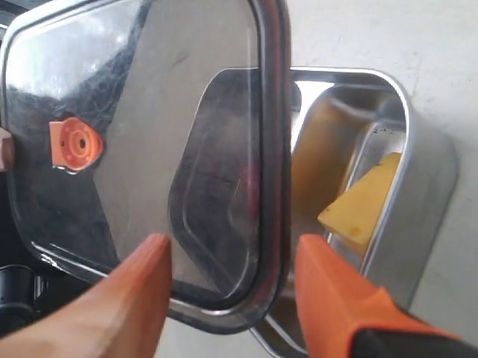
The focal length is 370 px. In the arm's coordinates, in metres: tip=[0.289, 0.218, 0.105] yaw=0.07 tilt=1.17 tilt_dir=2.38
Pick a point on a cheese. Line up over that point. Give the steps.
Cheese: at (367, 205)
Spot straight below the gripper: (460, 284)
Gap right in the image ≈ -0.024 m
Gap up in the image ≈ 0.042 m
Image right, in the arm's axes = (cos(yaw), sin(yaw)) = (cos(0.07), sin(0.07)) = (0.998, 0.070)
Image up, in the arm's axes = (-sin(yaw), cos(yaw)) = (-0.070, 0.998)
Move = gap right * image right + gap up * image up = -0.024 * (0.998, 0.070) + 0.042 * (-0.070, 0.998) = (-0.027, 0.040) m
Goal = tip + move = (0.289, 0.218) + (-0.027, 0.040) = (0.262, 0.258) m
Length of the move = sqrt((-0.027)^2 + 0.040^2) = 0.048 m
Lined up already (within 0.02 m)? 0.048 >= 0.02, so no
